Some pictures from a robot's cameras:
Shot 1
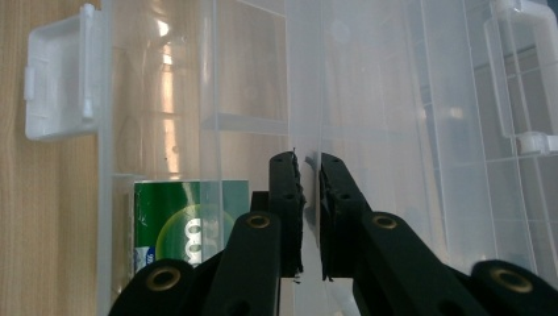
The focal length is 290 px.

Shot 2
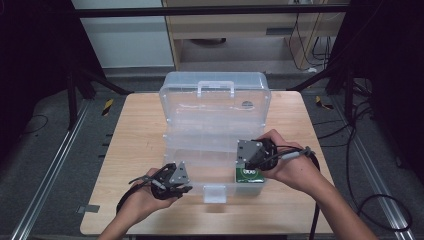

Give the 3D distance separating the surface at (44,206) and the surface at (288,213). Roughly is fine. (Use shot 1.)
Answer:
~21 cm.
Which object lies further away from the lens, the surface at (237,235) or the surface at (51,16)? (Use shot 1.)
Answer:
The surface at (51,16).
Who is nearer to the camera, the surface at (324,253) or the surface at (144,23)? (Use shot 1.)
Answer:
The surface at (324,253).
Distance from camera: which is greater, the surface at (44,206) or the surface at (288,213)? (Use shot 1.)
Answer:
The surface at (44,206).
